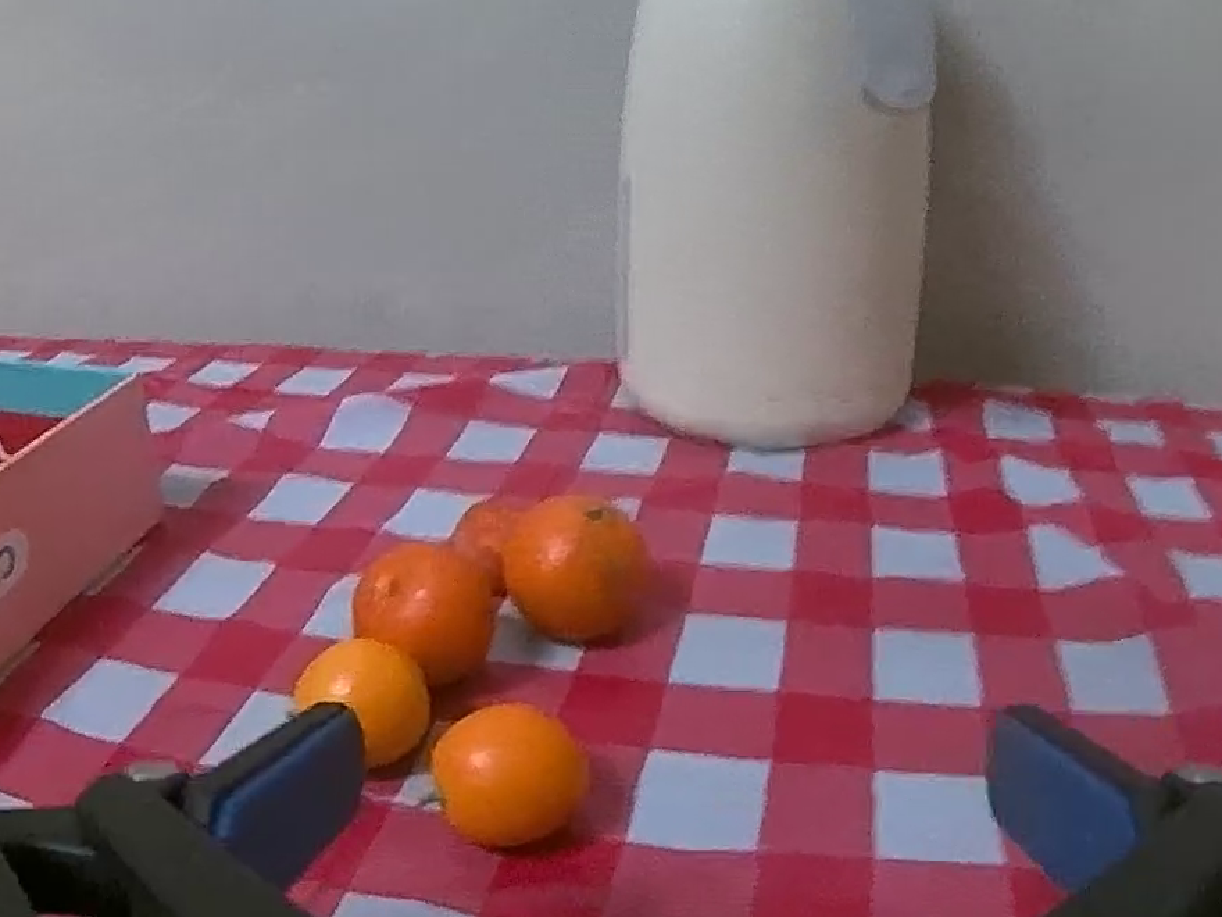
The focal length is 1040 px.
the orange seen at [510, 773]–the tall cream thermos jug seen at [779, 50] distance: 26 centimeters.
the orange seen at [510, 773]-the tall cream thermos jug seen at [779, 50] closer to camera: The orange.
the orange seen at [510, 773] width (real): 3 centimeters.
